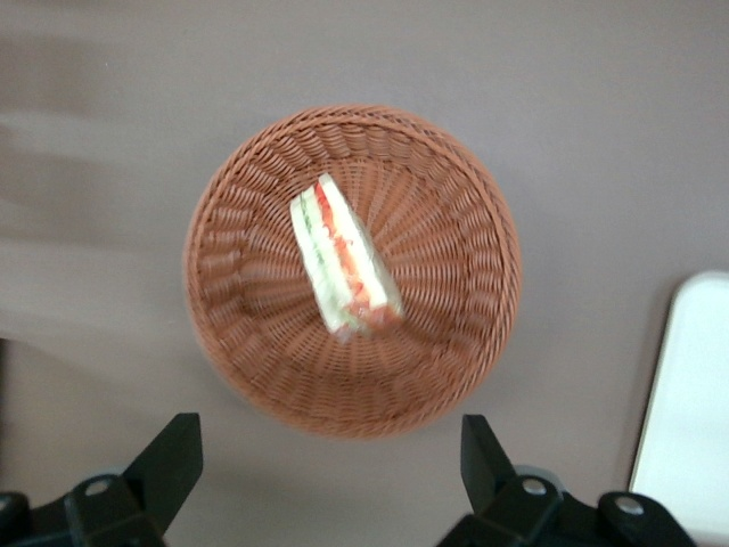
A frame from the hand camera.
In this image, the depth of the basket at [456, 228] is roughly 16 in.
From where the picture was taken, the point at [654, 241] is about 17 in away.
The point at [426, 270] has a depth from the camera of 17 in.
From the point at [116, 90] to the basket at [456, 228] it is 14 in.
